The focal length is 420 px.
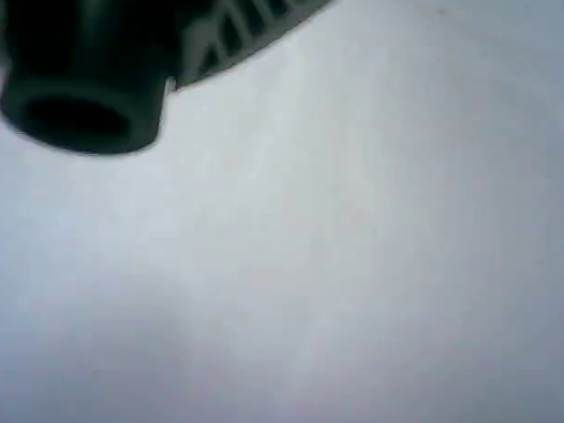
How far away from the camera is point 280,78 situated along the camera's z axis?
0.528 ft

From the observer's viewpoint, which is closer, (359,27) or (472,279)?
(359,27)

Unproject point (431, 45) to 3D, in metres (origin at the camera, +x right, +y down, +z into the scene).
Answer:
(0.055, -0.061, 0.152)

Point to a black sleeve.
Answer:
(80, 107)

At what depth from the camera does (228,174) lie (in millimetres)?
183

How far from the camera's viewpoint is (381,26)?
15.0 centimetres

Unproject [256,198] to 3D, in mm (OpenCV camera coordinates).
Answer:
(-12, -6, 189)

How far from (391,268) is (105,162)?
142 mm

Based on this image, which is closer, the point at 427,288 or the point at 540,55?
the point at 540,55

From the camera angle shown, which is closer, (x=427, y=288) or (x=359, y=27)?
(x=359, y=27)

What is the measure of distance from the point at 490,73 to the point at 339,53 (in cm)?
5.7

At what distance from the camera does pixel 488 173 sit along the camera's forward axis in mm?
177

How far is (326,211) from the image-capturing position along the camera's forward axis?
0.626 feet

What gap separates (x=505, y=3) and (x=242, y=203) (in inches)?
4.98

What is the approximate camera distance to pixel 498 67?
0.155 meters

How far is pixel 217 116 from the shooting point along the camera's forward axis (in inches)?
6.70

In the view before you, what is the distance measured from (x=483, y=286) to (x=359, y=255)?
6.4 cm

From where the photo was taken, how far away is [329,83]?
16.1 cm
